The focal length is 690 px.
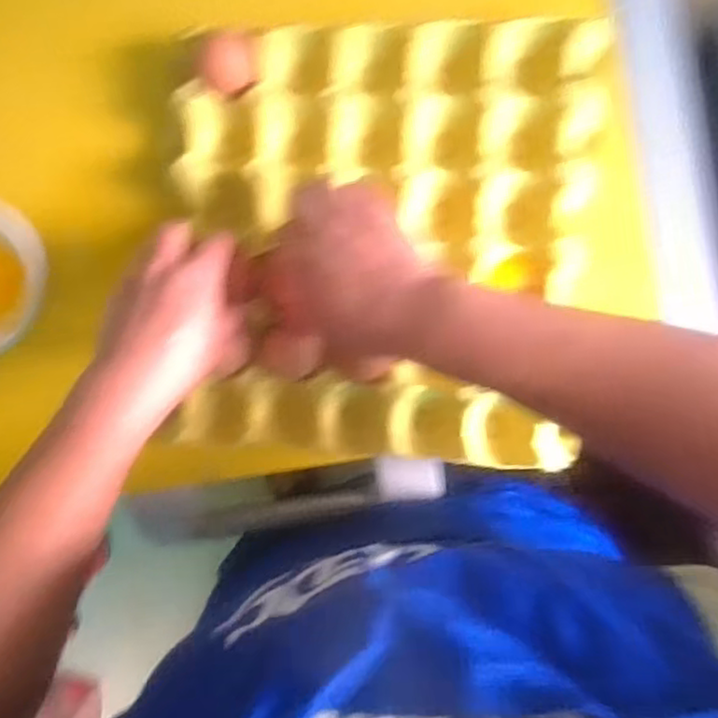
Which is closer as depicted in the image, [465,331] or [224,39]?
[465,331]

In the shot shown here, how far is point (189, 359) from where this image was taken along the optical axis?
15.62 inches

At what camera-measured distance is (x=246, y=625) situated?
268 millimetres

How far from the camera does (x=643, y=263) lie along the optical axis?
0.524 metres

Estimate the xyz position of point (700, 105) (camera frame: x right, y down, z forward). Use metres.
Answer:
(0.223, -0.170, 0.518)

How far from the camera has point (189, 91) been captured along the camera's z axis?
47.0 centimetres

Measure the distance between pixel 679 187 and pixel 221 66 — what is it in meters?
0.325

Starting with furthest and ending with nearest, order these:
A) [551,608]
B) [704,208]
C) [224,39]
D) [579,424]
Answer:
[704,208] > [224,39] > [579,424] > [551,608]

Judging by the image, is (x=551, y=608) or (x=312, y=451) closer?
(x=551, y=608)

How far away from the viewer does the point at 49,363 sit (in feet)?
2.051

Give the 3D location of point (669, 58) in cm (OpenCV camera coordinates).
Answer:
(20.3, -20.2, 51.6)

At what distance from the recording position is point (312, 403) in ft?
1.614

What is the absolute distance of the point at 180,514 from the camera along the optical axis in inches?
23.58

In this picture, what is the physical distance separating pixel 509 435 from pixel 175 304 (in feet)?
0.821

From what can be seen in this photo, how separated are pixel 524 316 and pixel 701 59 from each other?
26.6 centimetres

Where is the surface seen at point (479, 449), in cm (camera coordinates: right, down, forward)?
(7.9, 6.4, 49.9)

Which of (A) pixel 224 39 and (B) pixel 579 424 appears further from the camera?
(A) pixel 224 39

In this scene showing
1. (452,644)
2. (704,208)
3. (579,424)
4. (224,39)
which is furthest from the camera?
(704,208)

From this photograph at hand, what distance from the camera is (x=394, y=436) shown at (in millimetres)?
500

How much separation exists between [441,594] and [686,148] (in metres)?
0.393

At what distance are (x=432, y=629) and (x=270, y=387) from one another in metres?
0.279

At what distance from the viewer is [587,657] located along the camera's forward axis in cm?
24.4

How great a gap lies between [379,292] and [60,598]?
233 millimetres
